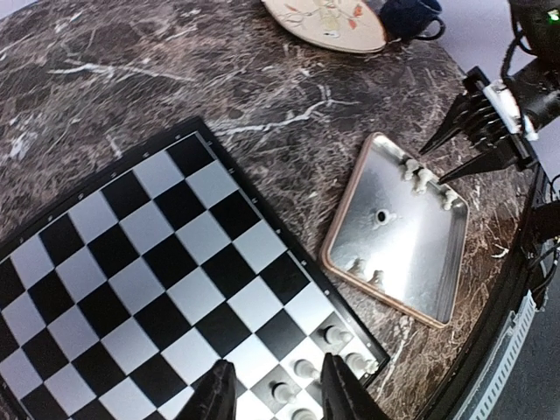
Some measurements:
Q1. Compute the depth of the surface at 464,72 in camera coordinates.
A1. 19.2 inches

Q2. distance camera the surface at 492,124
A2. 6.0 inches

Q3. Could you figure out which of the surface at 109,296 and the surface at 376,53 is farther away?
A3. the surface at 376,53

